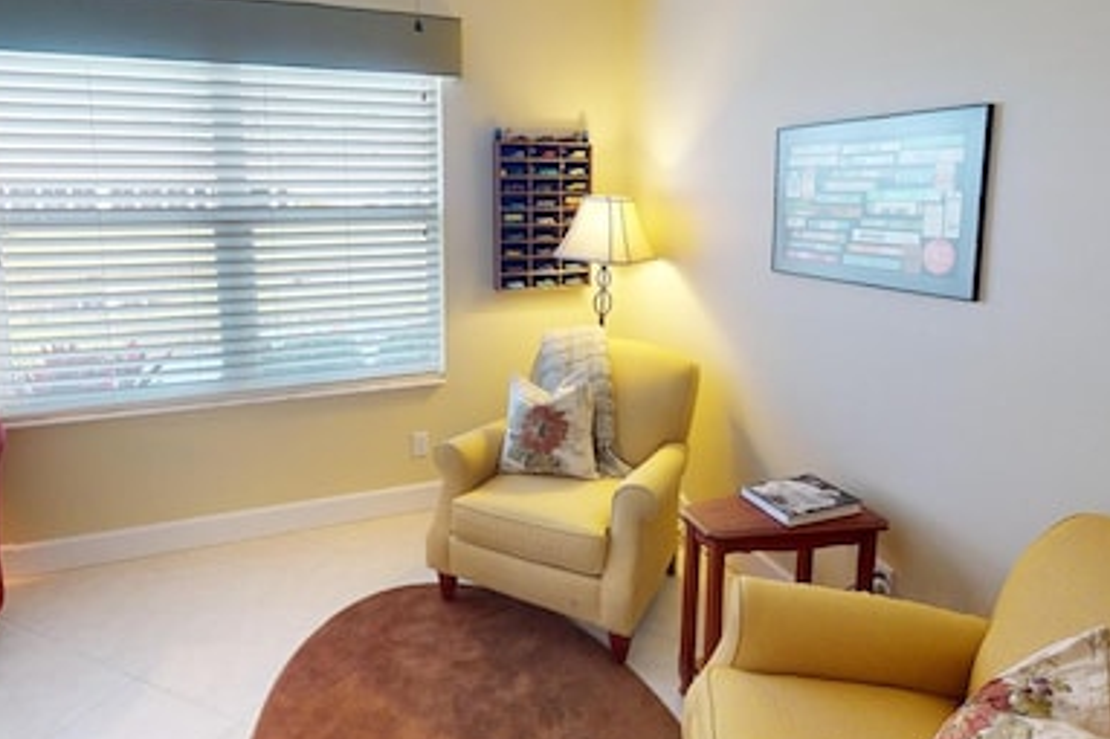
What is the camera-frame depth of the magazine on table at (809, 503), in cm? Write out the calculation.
Edges: (740, 490), (862, 508)
Real size across the view ≈ 33.5 cm
Size in the image = √((862 − 740)² + (508 − 490)²) = 123 px
Focal length ≈ 720 px
Depth = focal length × real size / size in the image = 720 × 33.5 / 123 = 196.1 cm
